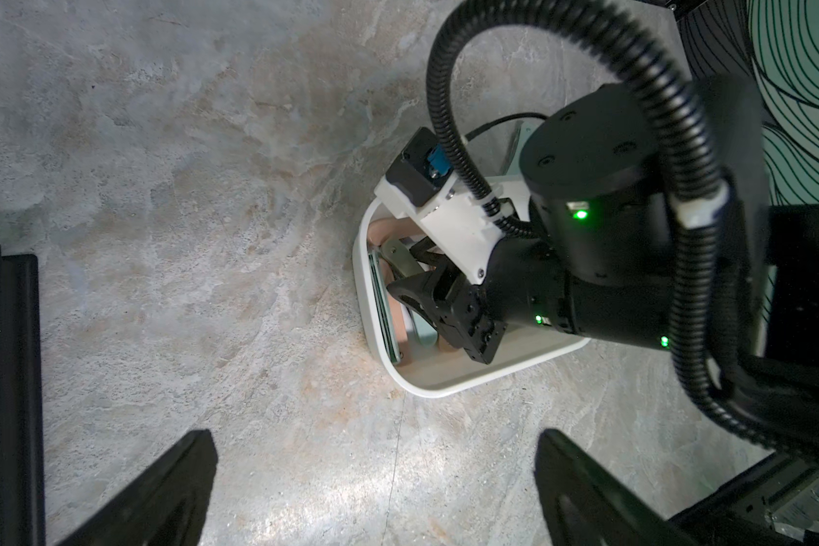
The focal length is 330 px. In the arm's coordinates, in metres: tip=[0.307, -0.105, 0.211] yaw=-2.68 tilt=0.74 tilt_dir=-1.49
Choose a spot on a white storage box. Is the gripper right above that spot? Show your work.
White storage box: pixel (447, 367)
Where the gripper would land: (296, 371)
Offset right in the image ~ 0.129 m
Offset up in the image ~ 0.001 m
Image right, in the arm's axes = (cos(yaw), sin(yaw)) = (cos(-2.68), sin(-2.68)) = (-0.895, -0.445)
Image up, in the arm's axes = (-sin(yaw), cos(yaw)) = (0.445, -0.895)
Move = offset right * image right + offset up * image up = 0.129 * (-0.895, -0.445) + 0.001 * (0.445, -0.895) = (-0.115, -0.058) m
New position = tip + move = (0.307, -0.105) + (-0.115, -0.058) = (0.192, -0.163) m
Distance to move = sqrt((-0.115)**2 + (-0.058)**2) = 0.129 m
Lined up (within 0.02 m)? 0.129 >= 0.02, so no
